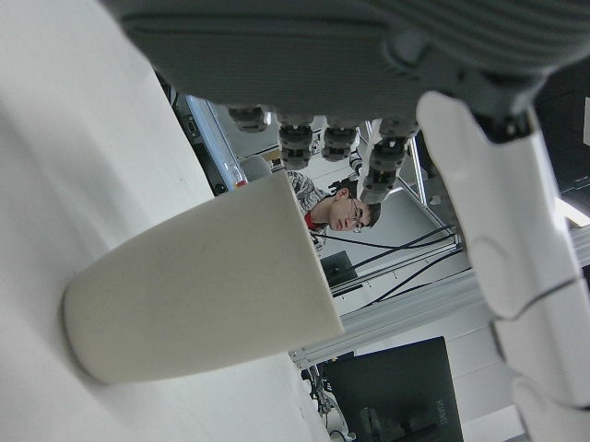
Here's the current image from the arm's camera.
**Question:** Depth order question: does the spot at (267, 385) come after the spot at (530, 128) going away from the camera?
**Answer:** yes

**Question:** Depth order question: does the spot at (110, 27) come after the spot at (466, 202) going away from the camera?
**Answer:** yes

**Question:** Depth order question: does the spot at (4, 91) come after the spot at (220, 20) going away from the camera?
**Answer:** yes

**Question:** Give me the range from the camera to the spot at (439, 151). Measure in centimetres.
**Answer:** 8.1 centimeters

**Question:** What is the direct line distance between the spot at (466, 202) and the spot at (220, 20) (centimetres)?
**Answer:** 5.4 centimeters

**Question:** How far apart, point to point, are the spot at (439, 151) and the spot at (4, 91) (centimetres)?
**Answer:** 20.0 centimeters

